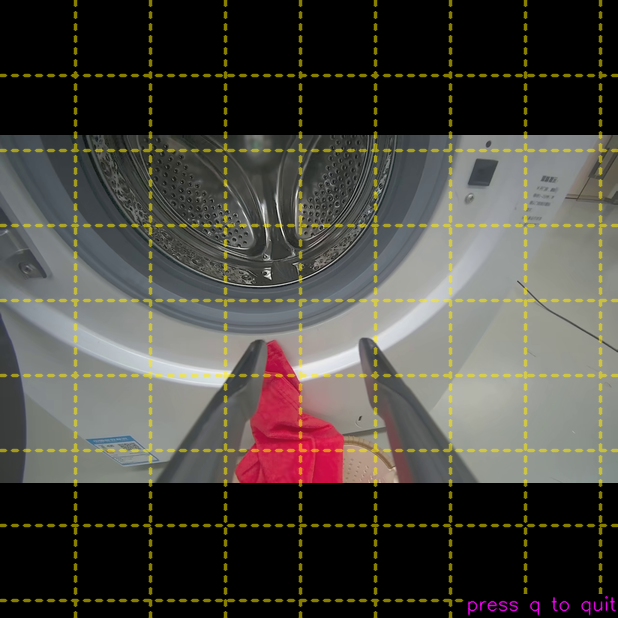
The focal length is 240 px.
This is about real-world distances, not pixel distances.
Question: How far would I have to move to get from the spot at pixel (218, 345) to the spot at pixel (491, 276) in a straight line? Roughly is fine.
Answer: 29 cm

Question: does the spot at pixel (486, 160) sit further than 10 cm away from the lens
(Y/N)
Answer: Y

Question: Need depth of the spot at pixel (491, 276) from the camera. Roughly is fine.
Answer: 24 cm

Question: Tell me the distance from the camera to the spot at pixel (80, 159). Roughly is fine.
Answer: 17 cm

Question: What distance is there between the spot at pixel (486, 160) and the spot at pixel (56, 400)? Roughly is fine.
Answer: 45 cm

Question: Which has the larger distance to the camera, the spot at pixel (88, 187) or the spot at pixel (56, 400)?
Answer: the spot at pixel (56, 400)

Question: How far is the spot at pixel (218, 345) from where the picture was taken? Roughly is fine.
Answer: 25 cm

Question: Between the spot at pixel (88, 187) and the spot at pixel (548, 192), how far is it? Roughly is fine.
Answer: 38 cm

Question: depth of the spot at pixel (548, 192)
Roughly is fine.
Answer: 19 cm

